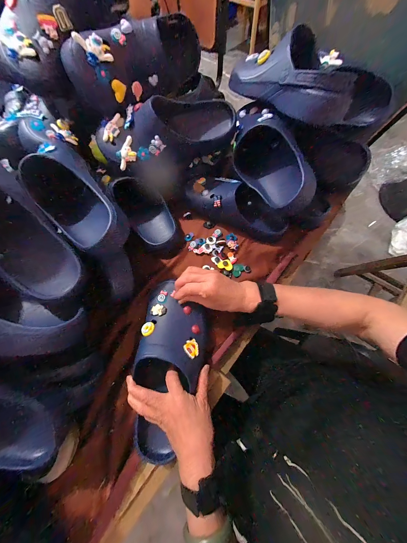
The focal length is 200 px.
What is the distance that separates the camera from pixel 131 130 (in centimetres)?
40.1

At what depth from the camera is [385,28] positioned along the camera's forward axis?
0.35m

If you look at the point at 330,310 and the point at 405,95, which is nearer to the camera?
the point at 330,310

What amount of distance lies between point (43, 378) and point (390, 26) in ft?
2.73

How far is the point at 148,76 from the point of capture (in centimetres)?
39.9

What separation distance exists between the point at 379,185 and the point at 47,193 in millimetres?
1500

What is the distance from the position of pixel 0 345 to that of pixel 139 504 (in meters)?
0.97

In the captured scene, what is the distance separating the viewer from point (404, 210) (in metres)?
1.12

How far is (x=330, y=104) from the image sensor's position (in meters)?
0.40

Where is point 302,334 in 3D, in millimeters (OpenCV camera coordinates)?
(227, 145, 469)

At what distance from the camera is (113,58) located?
1.155 feet

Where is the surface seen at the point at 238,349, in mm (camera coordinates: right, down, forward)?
(70, 157, 409)

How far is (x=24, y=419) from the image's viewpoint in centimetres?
29.7

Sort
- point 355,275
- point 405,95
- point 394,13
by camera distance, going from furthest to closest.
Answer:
point 355,275 > point 405,95 > point 394,13

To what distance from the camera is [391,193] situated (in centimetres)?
113.5

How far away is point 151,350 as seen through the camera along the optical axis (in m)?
0.33

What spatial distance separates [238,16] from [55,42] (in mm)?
2162

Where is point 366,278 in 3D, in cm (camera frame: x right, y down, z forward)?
(72.0, 3.3, 90.1)

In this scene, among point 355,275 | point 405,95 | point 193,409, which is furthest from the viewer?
point 355,275

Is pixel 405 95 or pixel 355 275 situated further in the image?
pixel 355 275

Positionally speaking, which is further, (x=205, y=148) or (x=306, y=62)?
(x=205, y=148)

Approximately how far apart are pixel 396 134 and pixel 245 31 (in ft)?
5.11

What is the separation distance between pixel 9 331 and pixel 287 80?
1.967ft
